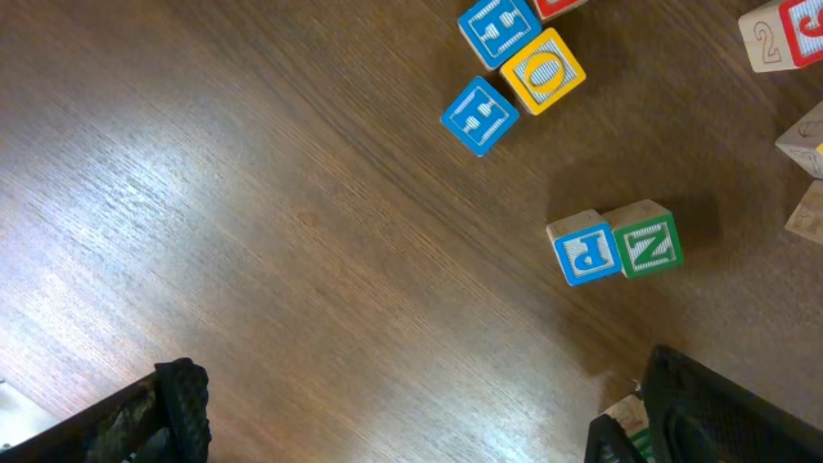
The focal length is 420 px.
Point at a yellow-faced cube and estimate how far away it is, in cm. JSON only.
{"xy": [542, 71], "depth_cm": 20.5}
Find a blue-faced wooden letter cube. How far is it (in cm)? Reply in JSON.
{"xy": [581, 237], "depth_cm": 22.5}
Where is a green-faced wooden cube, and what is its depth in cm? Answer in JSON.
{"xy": [641, 223], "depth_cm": 21.7}
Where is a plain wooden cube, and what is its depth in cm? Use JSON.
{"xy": [801, 140], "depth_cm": 20.5}
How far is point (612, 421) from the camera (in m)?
0.255
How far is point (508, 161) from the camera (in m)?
0.248
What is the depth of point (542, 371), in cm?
28.7
